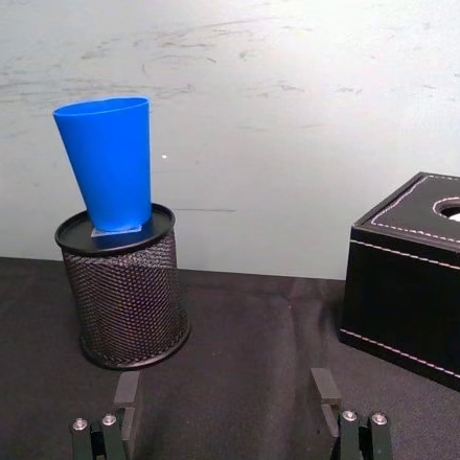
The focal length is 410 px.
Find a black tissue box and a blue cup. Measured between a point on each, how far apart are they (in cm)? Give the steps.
Black tissue box: at (438, 295), depth ≈ 24.0 cm
Blue cup: at (104, 133), depth ≈ 24.8 cm
Offset in the image plane ≈ 22.0 cm
Depth offset = 24.8 - 24.0 = 0.8 cm
Straight-line distance = √(offset in the image plane² + depth offset²) = √(22.0² + 0.8²) = 22.0 cm
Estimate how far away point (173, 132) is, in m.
0.625
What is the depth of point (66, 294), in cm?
39.6
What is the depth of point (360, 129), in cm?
54.5
